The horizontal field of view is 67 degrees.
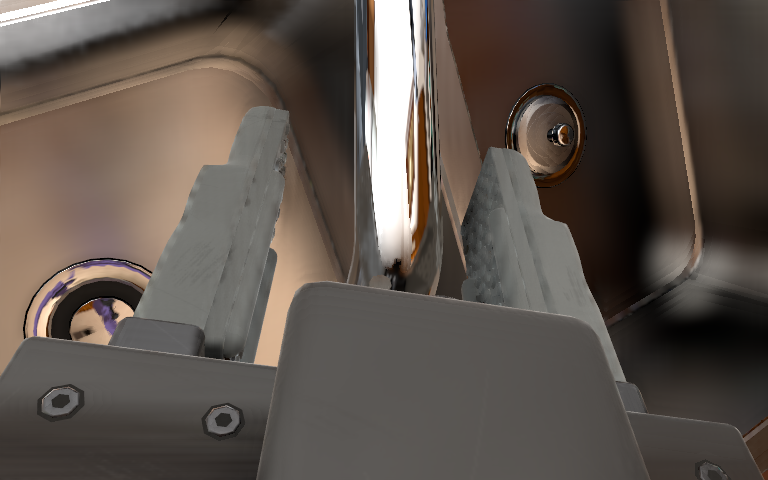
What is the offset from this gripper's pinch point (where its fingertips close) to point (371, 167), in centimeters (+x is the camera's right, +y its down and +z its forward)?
(-0.2, 0.1, -1.8)

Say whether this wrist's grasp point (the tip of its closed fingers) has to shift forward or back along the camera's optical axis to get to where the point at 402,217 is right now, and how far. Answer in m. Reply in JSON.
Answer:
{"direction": "back", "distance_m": 0.024}

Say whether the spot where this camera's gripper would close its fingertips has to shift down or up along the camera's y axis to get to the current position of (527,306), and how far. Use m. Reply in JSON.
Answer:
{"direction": "down", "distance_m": 0.030}

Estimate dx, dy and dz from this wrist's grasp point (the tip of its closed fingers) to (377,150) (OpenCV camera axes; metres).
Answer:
(-0.001, -0.003, -0.019)

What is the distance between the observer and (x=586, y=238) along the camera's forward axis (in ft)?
1.816

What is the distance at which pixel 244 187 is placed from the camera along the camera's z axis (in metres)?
0.116

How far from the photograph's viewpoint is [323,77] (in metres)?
0.340

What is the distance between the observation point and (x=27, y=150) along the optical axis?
351mm

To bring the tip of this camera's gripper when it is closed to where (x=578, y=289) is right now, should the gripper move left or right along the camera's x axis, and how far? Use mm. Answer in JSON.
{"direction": "right", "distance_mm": 38}

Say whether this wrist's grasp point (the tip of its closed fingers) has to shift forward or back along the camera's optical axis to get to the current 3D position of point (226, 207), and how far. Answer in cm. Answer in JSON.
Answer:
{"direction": "back", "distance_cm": 4.7}

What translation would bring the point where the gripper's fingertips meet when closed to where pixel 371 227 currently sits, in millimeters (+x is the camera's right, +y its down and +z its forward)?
(-2, 15, -22)

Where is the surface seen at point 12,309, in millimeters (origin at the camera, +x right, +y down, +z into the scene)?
(-228, 43, 360)

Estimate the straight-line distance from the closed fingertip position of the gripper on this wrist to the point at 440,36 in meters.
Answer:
0.135

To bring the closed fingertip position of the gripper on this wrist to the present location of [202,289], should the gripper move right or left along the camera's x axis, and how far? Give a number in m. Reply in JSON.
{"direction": "left", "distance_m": 0.028}

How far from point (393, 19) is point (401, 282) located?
0.066 m

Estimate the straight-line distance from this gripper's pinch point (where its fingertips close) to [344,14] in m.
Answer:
0.152

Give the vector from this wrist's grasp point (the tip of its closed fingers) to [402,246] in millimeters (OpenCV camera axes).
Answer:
(5, 19, -25)

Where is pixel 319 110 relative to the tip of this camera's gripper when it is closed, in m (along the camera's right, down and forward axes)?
(-0.039, -0.063, 0.208)

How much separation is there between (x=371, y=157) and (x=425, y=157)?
13 millimetres
